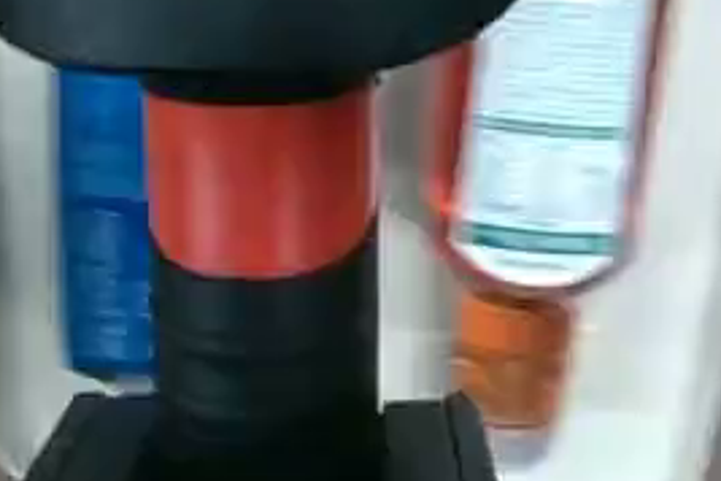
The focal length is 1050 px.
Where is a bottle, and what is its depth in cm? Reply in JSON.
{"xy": [544, 106], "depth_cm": 27.2}
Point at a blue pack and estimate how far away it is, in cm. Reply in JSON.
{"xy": [101, 149], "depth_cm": 29.2}
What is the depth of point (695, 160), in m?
0.336
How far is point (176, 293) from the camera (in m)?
0.112
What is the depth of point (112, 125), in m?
0.290
